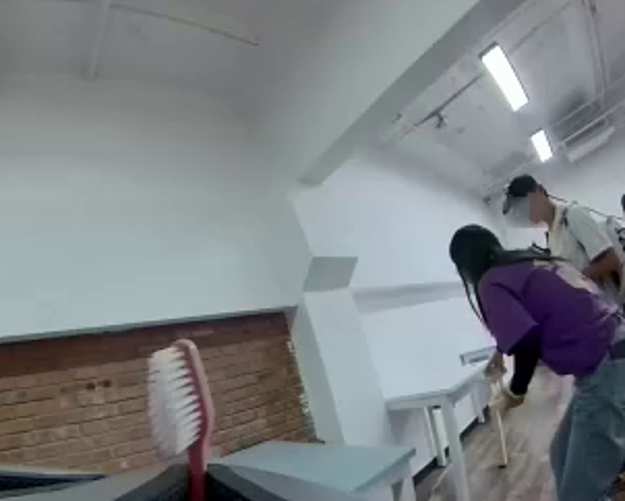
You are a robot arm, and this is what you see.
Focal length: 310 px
Need depth of the red toothbrush from the camera. (in metres) Use a full sentence. Don't guess: give "unknown" if it isn't shown.
The image puts the red toothbrush at a depth of 0.09 metres.

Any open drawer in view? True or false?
false

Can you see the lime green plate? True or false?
false

Guess how far the spot at pixel (160, 50) is from the lens. (in metres) Use a full sentence.
Measured from the camera, the spot at pixel (160, 50) is 1.74 metres away.

